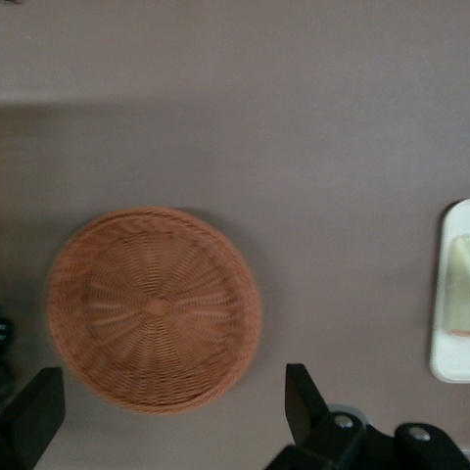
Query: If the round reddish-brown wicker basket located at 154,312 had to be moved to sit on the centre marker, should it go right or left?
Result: right
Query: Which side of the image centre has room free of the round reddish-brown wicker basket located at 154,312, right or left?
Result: right
